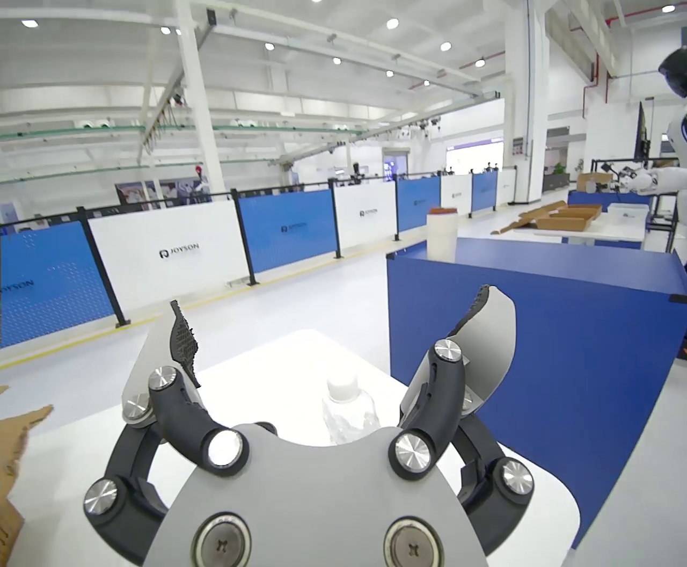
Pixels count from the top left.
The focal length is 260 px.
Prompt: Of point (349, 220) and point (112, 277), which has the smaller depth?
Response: I'd say point (112, 277).

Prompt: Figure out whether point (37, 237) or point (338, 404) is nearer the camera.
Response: That would be point (338, 404).

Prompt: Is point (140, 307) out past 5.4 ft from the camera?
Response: yes

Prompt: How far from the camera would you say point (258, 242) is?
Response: That's 10.1 ft.

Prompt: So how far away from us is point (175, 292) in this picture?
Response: It's about 9.1 ft away.

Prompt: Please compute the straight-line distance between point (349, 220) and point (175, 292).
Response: About 7.5 ft.

